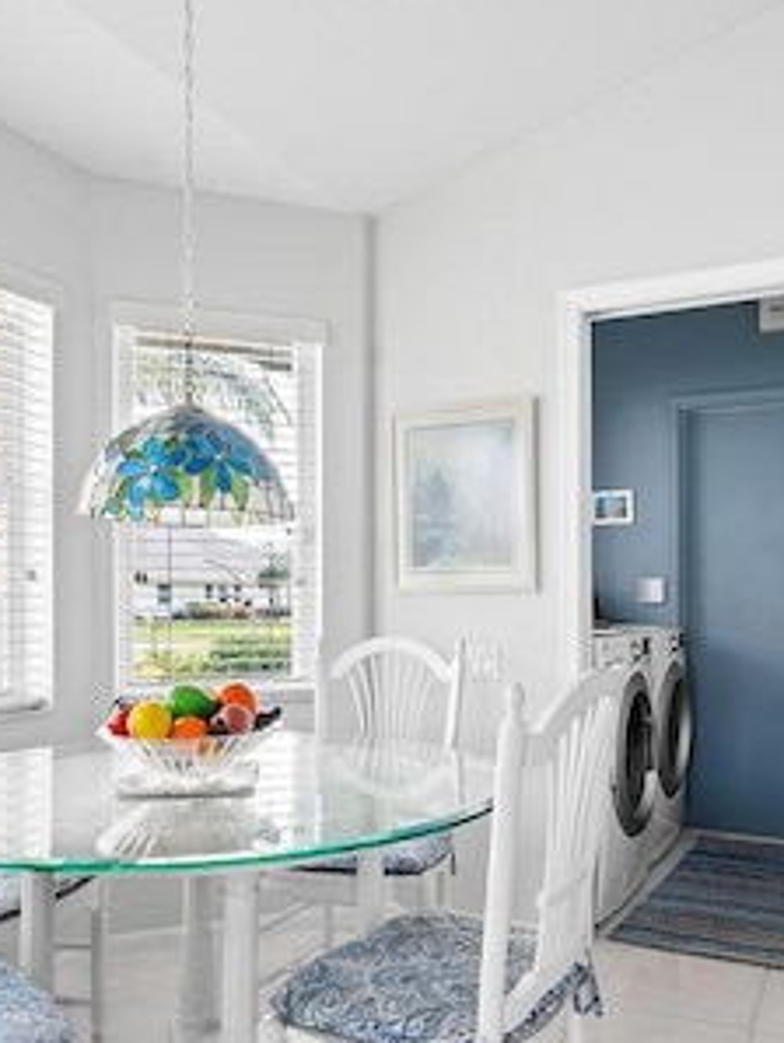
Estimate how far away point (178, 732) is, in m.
1.854
